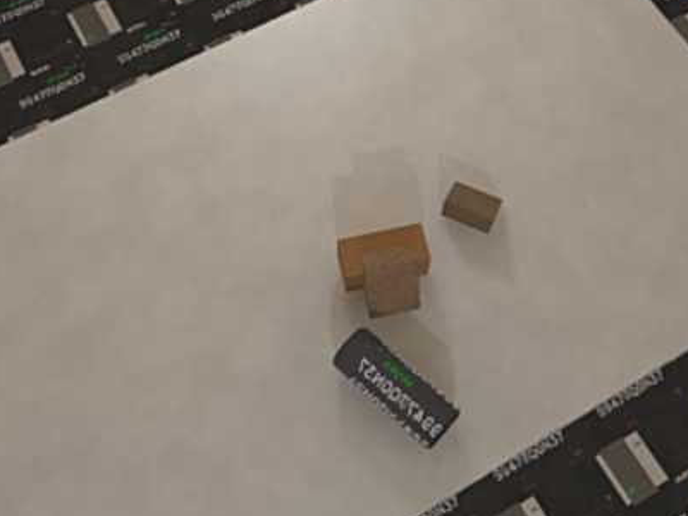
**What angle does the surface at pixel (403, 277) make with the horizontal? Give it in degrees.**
68°

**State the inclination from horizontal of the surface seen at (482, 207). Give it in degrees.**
38°

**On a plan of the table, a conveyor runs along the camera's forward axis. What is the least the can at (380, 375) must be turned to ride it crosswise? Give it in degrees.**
42°

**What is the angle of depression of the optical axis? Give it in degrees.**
70°

